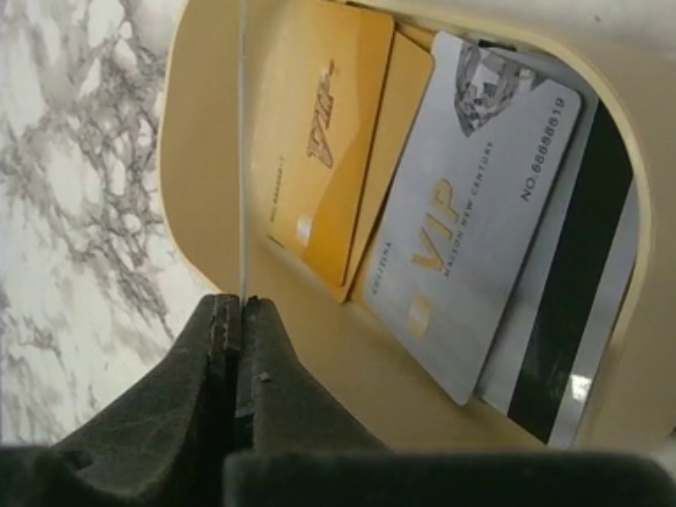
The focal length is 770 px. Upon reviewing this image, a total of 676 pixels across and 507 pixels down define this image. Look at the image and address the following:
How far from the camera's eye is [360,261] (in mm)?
238

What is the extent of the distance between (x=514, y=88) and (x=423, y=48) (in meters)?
0.036

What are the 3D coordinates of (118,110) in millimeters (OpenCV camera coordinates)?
(-124, -81, 418)

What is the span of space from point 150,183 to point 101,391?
0.506ft

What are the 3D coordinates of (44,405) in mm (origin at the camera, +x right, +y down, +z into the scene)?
(-223, 116, 567)

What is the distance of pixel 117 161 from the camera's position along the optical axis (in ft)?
1.395

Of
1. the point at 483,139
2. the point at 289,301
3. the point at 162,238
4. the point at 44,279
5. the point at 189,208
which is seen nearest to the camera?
the point at 483,139

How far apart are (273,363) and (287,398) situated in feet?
0.043

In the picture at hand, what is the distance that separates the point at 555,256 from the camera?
7.06 inches

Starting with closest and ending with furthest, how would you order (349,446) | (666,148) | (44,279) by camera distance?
(349,446) → (666,148) → (44,279)

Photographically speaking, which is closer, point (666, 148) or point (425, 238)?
point (666, 148)

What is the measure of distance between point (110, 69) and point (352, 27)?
238mm

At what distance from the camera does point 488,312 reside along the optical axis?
0.640ft

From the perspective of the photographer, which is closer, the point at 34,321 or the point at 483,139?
the point at 483,139

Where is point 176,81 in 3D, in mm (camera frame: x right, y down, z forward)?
(-57, -61, 263)

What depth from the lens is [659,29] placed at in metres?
0.169

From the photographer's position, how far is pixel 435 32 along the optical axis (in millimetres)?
207

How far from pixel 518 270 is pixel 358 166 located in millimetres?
68

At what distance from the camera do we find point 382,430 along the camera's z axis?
19.2 centimetres

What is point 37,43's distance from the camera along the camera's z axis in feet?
1.763

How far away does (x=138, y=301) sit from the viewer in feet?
1.348
